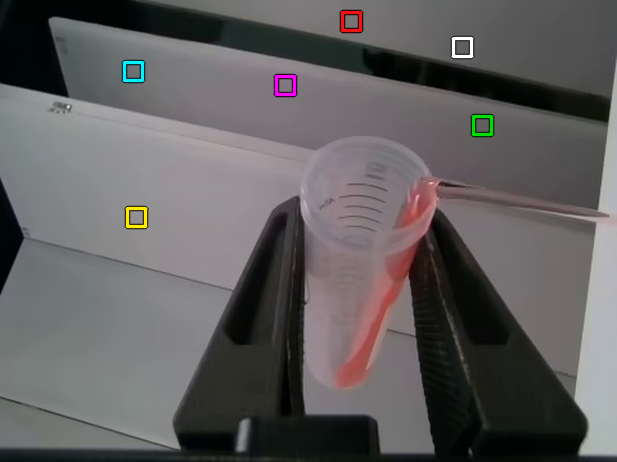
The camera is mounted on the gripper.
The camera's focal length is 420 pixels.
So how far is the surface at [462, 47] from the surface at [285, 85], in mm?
677 mm.

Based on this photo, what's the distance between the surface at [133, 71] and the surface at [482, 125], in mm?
869 mm.

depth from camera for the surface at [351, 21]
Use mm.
1333 mm.

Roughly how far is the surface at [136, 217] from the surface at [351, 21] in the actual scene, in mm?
913 mm.

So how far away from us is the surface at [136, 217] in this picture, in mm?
994 mm.

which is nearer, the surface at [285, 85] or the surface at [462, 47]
The surface at [285, 85].

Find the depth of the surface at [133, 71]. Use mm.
1053 mm.

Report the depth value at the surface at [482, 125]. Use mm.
953 mm.

